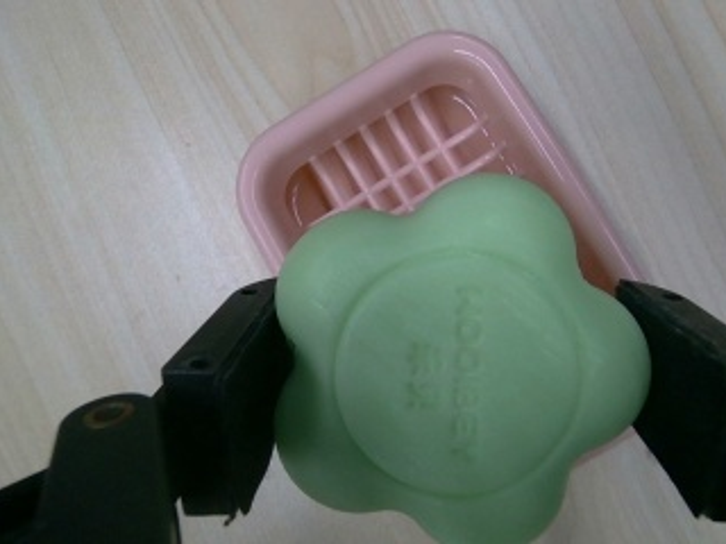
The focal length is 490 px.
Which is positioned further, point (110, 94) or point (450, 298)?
point (110, 94)

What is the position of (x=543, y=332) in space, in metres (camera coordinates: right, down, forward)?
(0.025, 0.008, 0.067)

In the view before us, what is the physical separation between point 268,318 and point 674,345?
0.210 feet

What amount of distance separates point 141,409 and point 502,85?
11.3 centimetres

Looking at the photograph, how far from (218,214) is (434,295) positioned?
0.125m

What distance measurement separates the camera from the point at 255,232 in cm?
13.7

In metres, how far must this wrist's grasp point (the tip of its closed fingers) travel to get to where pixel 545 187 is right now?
0.047

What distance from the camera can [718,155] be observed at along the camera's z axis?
149 mm

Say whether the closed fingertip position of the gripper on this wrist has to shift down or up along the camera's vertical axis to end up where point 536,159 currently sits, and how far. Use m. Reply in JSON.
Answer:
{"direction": "up", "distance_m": 0.036}

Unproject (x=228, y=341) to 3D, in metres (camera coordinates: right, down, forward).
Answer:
(-0.019, 0.010, 0.073)

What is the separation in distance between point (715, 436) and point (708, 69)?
138mm

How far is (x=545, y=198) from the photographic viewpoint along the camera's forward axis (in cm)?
7.1

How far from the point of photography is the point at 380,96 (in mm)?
136

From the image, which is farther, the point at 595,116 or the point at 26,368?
the point at 26,368

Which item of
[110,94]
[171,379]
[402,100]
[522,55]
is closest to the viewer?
[171,379]

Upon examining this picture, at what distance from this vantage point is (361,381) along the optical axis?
7.0 cm

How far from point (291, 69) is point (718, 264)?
0.509 ft

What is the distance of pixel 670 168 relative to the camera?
151 mm

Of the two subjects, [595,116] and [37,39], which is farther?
[37,39]

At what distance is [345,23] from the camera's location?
0.553ft

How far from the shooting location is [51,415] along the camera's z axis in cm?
18.2

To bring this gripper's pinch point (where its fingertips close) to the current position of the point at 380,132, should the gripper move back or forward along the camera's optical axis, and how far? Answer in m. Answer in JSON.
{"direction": "forward", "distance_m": 0.034}

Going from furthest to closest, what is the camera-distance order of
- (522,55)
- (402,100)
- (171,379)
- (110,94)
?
(110,94) → (522,55) → (402,100) → (171,379)

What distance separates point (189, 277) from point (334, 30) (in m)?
0.099

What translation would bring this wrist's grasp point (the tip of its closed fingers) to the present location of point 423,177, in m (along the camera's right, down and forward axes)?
(0.000, -0.034, 0.033)

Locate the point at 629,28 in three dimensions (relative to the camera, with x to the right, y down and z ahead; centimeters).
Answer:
(8.7, -8.0, 15.3)

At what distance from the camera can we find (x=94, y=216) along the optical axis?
182mm
